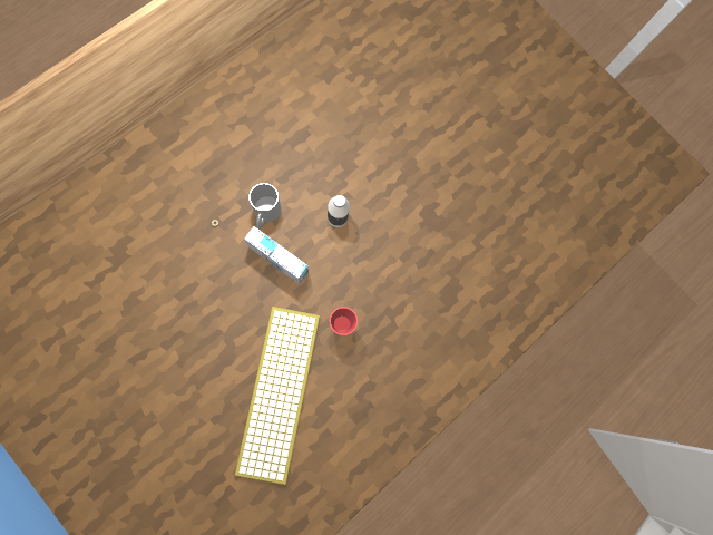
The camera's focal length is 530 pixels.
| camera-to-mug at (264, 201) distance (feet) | 4.9 |
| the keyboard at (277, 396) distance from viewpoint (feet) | 4.5 |
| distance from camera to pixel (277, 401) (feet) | 4.5 |
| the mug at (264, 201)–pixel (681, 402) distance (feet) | 7.0 |
